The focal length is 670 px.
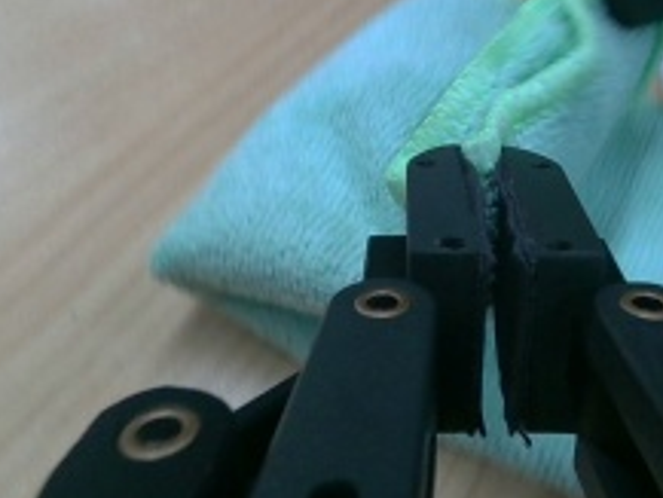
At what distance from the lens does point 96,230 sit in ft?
0.59

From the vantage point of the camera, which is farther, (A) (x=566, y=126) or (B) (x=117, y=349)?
(B) (x=117, y=349)

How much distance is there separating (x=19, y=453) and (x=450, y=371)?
4.04 inches

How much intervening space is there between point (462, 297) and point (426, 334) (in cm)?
1.4

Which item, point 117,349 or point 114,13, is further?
point 114,13

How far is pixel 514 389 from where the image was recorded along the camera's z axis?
0.275 feet

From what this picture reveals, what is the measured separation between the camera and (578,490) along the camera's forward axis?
0.13 meters

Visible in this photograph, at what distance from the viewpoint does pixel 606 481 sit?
7.0 cm

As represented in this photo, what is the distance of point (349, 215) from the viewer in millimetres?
138

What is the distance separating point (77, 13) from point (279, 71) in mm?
78

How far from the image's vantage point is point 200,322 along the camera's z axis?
16.1 cm

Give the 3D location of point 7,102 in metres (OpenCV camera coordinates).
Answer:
(-0.095, -0.044, 0.212)

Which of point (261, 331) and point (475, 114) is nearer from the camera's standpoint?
point (475, 114)

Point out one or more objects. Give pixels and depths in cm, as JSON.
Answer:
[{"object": "hem", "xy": [490, 120], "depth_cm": 11.7}]

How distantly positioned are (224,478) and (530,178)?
6.1cm

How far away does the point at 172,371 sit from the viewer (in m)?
0.15

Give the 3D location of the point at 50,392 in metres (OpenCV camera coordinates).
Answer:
(-0.059, 0.030, 0.154)

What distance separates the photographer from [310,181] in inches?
5.76
